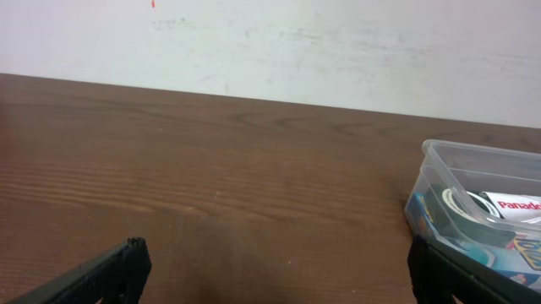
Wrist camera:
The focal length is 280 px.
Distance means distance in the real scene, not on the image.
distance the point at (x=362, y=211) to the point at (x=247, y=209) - 146 millimetres.
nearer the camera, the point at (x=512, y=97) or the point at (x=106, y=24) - The point at (x=106, y=24).
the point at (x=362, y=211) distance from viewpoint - 350 millimetres.
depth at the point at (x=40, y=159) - 359 millimetres.
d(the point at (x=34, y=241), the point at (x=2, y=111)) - 318 millimetres.
